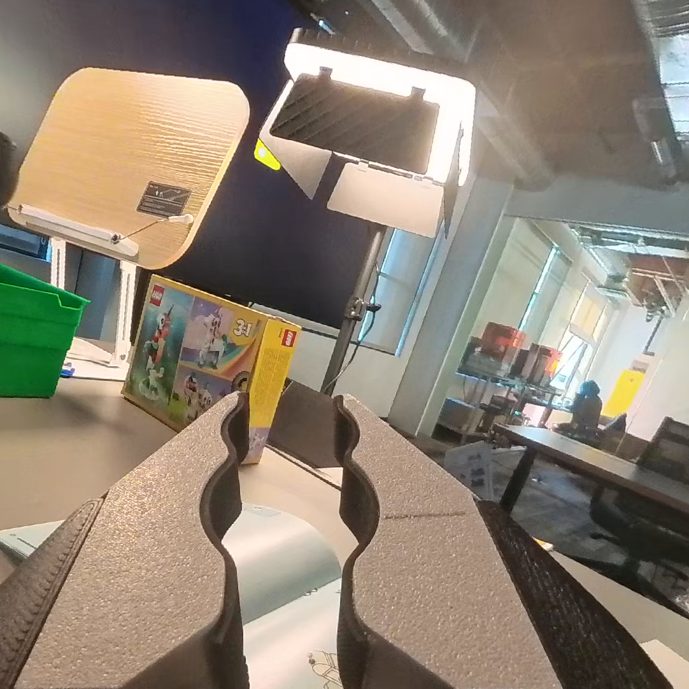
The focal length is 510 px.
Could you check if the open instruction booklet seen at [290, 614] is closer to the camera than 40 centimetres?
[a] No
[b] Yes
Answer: b
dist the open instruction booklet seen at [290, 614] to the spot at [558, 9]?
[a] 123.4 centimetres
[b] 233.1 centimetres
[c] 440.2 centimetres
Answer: c
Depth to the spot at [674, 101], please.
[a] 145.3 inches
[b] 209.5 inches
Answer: a
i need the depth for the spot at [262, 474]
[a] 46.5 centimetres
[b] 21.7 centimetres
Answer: a
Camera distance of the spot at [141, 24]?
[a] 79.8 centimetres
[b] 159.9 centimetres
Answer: b
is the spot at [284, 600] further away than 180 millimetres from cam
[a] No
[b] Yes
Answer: b
